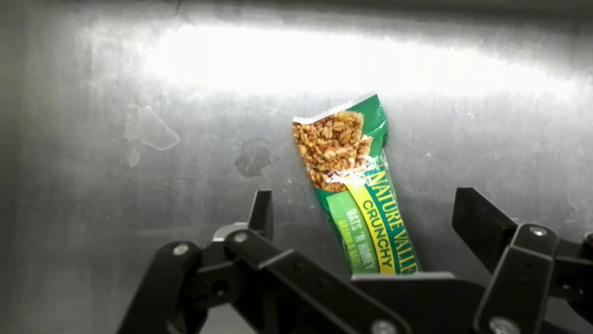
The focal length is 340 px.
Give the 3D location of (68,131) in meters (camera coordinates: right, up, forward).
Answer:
(-0.139, 0.019, 0.204)

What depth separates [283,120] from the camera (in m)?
0.20

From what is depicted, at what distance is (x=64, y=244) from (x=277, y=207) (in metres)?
0.14

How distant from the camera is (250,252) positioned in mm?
103

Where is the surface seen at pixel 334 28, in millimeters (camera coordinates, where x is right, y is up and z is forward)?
(20, 76, 193)

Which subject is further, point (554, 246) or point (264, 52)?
point (264, 52)

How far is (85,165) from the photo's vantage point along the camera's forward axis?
0.677ft

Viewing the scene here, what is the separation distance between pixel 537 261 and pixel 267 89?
0.15m

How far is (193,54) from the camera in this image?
199 millimetres

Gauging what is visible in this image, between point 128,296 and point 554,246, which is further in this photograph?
point 128,296

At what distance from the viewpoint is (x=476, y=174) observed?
7.54 inches

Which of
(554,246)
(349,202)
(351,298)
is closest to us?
(351,298)

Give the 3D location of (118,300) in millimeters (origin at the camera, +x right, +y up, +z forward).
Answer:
(-112, -85, 209)

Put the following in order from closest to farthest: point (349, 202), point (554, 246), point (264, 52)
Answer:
point (554, 246)
point (349, 202)
point (264, 52)

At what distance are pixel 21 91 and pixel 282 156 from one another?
0.15 m

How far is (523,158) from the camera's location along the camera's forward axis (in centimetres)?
18.9

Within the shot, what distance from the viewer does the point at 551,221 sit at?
7.44 inches

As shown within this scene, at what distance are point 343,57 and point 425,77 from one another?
1.85 inches

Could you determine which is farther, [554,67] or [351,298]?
[554,67]

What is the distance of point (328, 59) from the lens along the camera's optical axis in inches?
7.64

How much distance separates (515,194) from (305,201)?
0.12 metres

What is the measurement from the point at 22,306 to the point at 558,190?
0.33 m

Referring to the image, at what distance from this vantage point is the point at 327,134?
0.18 meters
